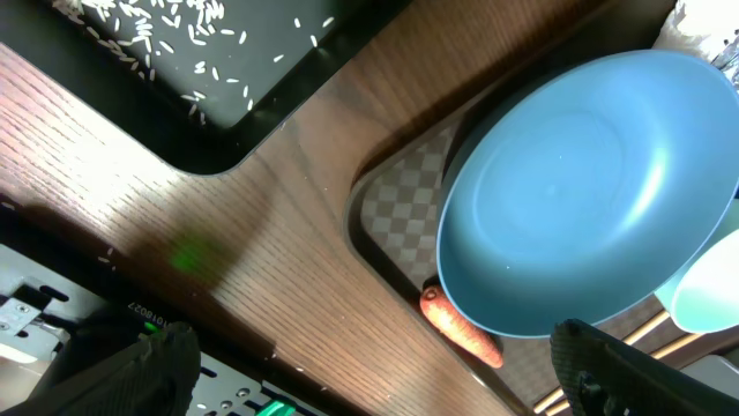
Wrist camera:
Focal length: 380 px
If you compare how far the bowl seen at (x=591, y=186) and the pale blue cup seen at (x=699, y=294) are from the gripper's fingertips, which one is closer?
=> The bowl.
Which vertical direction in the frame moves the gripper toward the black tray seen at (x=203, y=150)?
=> Up.
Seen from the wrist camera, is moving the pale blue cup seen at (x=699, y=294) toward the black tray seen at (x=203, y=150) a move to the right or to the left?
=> Left.
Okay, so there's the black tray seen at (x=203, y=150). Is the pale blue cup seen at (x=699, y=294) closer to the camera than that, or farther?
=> Farther.
